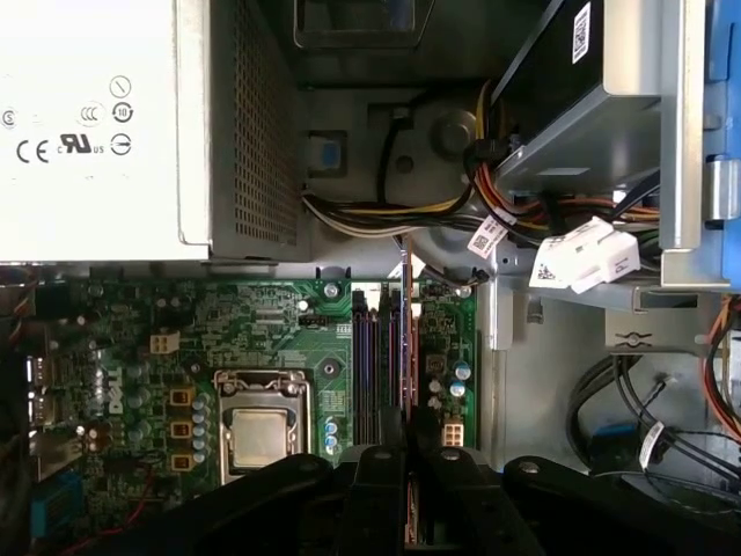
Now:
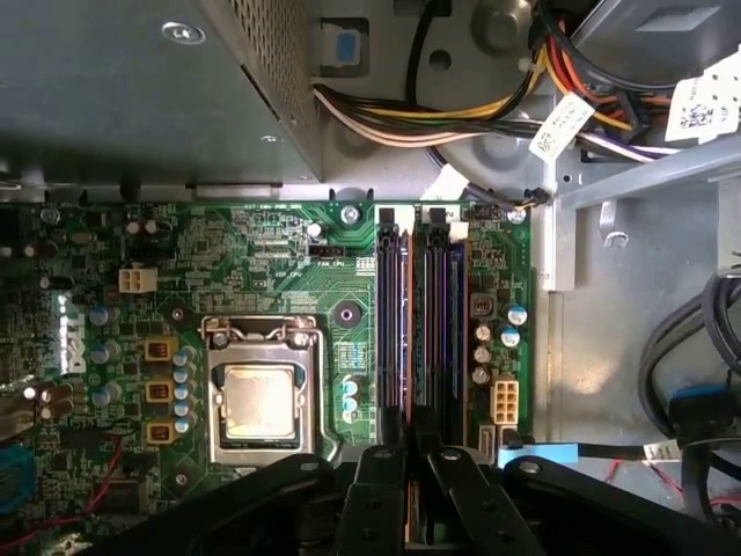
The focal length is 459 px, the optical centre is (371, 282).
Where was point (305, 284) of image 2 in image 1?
[296, 344]
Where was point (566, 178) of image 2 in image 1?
[505, 261]
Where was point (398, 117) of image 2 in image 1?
[370, 215]
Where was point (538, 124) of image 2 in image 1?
[478, 222]
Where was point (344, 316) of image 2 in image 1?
[327, 370]
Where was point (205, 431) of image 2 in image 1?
[217, 460]
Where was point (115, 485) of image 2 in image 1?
[146, 503]
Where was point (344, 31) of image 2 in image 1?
[328, 142]
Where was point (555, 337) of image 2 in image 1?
[498, 384]
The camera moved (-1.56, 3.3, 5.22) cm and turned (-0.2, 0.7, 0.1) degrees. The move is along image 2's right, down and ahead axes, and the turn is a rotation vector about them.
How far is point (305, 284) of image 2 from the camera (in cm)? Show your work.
Same point in image 1: (296, 344)
Lens distortion: small
With the camera's turn undone = (296, 344) rotated by (0.2, -0.7, -0.1) degrees = (290, 343)
Parallax in y = 343 − 284 = 59 px
Pixels from centre = 343 − 282 = 61 px
Depth = (focal length × move down − pixels from centre × move ahead) ÷ parallax = (459 × 3.3 − 61 × 5.22) ÷ 59 = (1514.7 − 318.42) ÷ 59 = 1196.28 ÷ 59 = 20.3 cm
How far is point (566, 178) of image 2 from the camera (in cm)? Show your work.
Same point in image 1: (505, 261)
Lens distortion: small
With the camera's turn undone = (505, 261) rotated by (0.2, -0.7, -0.1) degrees = (499, 259)
Parallax in y = 259 − 178 = 81 px
Pixels from centre = 259 − 282 = -23 px
Depth = (focal length × move down − pixels from centre × move ahead) ÷ parallax = (459 × 3.3 − (-23) × 5.22) ÷ 81 = (1514.7 − (-120.06)) ÷ 81 = 1634.76 ÷ 81 = 20.2 cm
